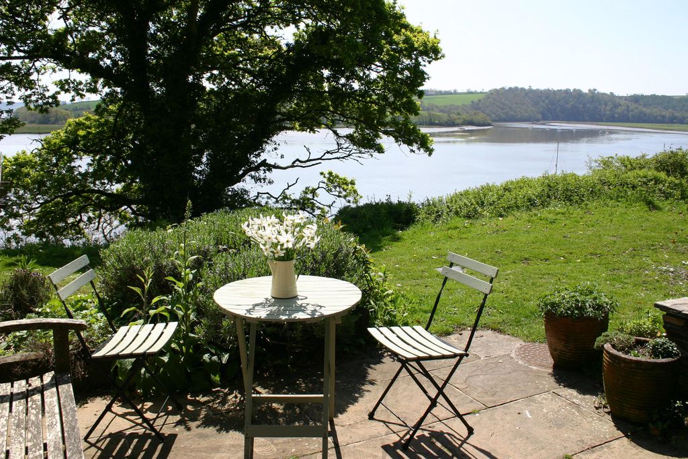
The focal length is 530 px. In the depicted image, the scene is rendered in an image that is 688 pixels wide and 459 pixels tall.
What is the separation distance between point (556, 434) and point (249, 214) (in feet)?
12.3

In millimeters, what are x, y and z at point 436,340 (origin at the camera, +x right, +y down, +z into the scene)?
(631, 757, 3604)

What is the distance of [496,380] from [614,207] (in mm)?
8765

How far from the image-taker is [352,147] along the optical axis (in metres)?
14.1

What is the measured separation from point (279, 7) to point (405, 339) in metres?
11.2

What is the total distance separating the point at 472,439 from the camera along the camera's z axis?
3.26 m

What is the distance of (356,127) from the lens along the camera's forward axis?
1359cm

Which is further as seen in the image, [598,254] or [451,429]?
[598,254]

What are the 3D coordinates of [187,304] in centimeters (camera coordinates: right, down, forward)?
(-123, 59, 414)

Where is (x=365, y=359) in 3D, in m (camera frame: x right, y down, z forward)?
(0.18, 1.11, 4.48)

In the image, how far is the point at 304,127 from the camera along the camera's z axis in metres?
13.9

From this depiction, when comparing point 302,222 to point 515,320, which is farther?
point 515,320

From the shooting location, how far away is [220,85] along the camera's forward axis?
12961mm

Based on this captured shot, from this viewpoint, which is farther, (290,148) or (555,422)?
(290,148)

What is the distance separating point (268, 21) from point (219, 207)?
15.8 feet

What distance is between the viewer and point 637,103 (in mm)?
41188

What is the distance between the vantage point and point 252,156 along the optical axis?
13.1m

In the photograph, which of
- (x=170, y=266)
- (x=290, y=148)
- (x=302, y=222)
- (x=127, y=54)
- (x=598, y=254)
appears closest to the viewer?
(x=302, y=222)

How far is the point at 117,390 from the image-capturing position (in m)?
3.27

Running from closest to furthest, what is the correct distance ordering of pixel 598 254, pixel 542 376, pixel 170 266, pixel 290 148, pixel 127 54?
pixel 542 376 → pixel 170 266 → pixel 598 254 → pixel 127 54 → pixel 290 148

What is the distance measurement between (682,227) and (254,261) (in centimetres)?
852

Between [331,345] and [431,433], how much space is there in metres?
0.88

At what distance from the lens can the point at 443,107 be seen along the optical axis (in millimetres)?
31125
